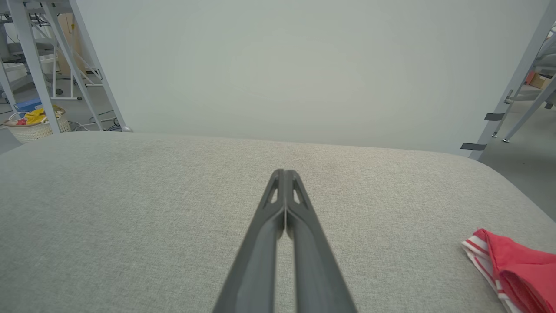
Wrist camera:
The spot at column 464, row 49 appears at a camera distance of 47.2 centimetres.
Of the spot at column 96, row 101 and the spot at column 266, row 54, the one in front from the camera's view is the spot at column 266, row 54.
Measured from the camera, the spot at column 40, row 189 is 32.0 centimetres away.
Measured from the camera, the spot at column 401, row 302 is 19.2 centimetres away.
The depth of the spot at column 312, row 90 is 59.4 centimetres.
